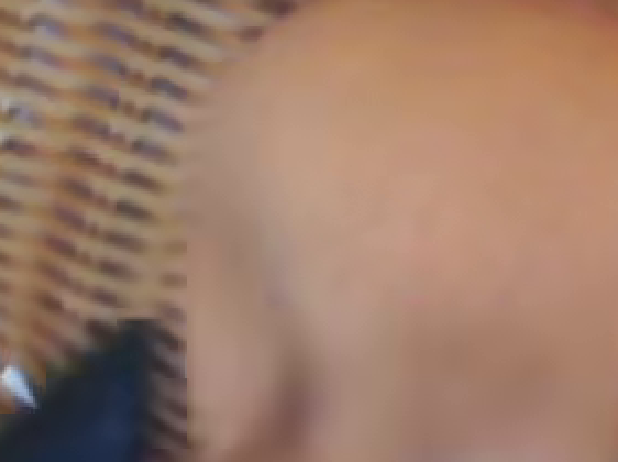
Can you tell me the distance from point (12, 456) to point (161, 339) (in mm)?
24

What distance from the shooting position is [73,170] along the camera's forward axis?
0.197 meters

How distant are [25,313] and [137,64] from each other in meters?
0.052

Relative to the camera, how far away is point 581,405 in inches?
3.99

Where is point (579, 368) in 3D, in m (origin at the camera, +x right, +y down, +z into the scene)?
(0.025, 0.012, 0.102)

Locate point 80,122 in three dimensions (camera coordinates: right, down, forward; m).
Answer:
(-0.038, -0.018, 0.193)

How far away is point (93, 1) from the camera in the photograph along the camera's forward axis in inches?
7.30

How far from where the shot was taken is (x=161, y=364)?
108mm

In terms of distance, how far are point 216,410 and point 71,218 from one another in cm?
9.9

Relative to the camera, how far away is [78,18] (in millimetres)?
187

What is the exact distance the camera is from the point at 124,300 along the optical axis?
0.200m

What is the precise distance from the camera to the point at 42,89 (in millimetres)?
194

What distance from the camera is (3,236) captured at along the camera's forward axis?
20.5 cm

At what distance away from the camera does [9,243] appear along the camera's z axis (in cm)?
20.5

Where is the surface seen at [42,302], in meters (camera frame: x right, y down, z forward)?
(-0.046, 0.012, 0.207)
